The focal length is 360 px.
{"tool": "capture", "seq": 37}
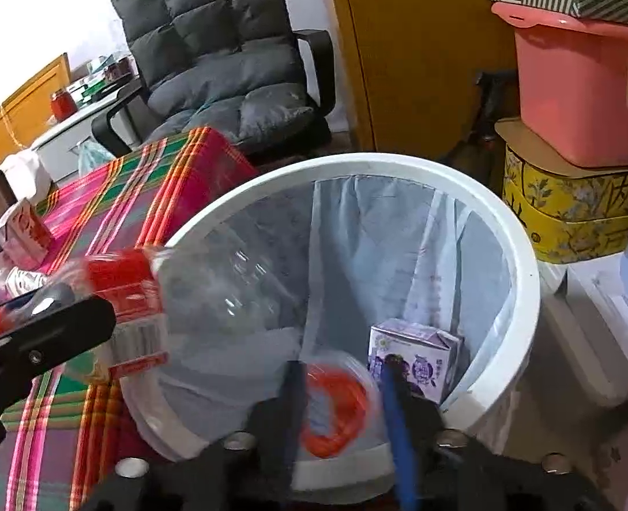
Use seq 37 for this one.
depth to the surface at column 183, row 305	235 millimeters
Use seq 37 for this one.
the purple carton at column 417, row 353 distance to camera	260 millimeters
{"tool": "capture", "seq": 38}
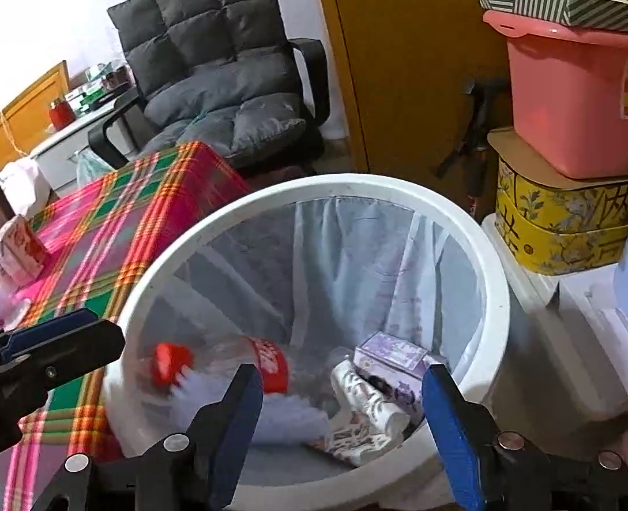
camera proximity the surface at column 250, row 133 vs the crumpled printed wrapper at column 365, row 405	the crumpled printed wrapper at column 365, row 405
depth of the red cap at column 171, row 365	199 millimeters
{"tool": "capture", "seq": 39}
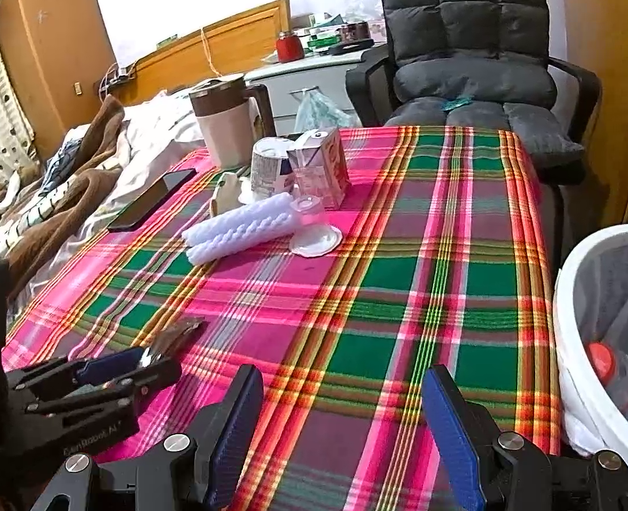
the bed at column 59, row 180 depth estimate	1176 millimeters
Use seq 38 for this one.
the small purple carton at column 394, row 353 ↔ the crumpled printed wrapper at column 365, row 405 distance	57 millimeters
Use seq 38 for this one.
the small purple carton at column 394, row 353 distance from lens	269 millimeters
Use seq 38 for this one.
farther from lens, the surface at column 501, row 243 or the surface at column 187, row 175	the surface at column 501, row 243
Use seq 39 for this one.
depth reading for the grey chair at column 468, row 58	723 millimeters
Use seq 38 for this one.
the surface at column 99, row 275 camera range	281 millimeters
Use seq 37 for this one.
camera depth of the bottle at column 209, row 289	264 millimeters
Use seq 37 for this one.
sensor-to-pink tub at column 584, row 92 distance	297 millimeters
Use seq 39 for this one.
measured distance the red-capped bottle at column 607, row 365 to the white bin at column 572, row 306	45 millimeters
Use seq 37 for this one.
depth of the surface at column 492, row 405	111 millimeters
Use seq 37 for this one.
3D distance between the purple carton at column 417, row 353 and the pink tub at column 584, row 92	364 millimeters
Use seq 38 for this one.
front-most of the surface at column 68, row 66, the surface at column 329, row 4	the surface at column 329, row 4
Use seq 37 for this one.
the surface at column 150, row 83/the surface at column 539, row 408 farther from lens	the surface at column 150, row 83
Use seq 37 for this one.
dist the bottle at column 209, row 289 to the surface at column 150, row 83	821 millimeters
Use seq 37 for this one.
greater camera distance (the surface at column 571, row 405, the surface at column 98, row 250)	the surface at column 571, row 405
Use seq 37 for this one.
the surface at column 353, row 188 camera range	283 millimeters
